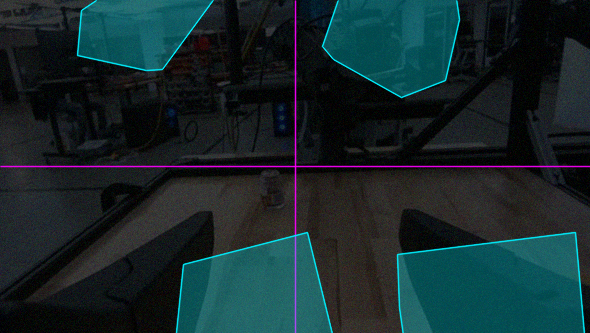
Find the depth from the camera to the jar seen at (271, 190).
Roughly 604mm
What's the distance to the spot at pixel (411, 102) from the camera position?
Roughly 1206mm
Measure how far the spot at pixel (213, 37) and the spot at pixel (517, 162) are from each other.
Roughly 4949mm
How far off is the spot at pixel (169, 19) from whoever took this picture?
Roughly 5130mm
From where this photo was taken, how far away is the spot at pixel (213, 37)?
Roughly 5051mm
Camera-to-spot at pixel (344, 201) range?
Roughly 624mm
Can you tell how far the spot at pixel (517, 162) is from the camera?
Roughly 735mm
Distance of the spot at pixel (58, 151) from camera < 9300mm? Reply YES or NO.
YES
